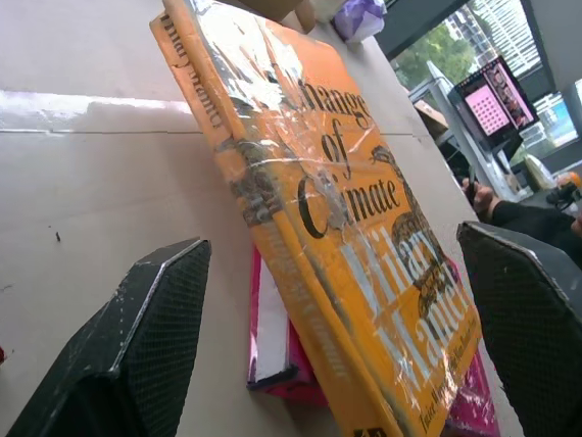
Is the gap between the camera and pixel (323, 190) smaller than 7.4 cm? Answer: no
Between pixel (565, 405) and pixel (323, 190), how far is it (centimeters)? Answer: 12.7 cm
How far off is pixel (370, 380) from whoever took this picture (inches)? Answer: 5.5 in
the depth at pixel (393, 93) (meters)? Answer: 0.629 m
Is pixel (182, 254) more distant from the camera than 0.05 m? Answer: yes
